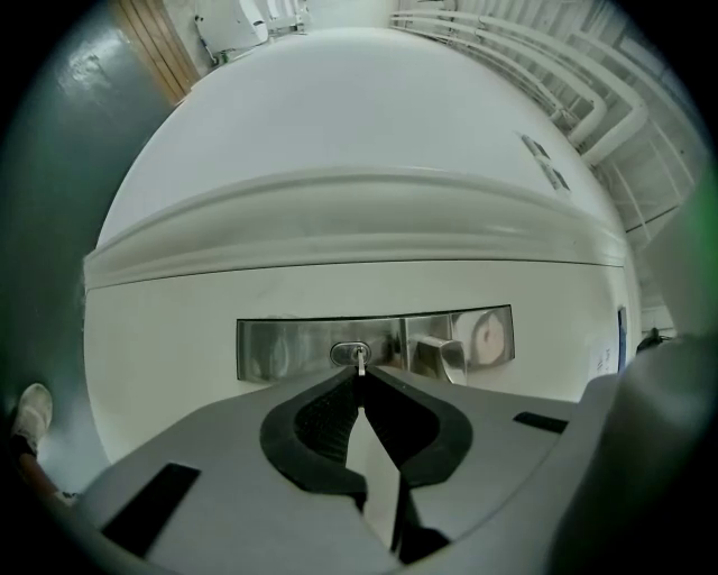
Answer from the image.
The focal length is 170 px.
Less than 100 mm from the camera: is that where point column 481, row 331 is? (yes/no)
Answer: no
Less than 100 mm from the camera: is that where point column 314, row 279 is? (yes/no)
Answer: no
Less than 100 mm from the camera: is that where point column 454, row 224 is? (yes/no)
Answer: no
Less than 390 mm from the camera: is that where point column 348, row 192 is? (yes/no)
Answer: yes
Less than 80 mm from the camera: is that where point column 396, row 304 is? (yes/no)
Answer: no
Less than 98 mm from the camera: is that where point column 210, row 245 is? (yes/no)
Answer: no
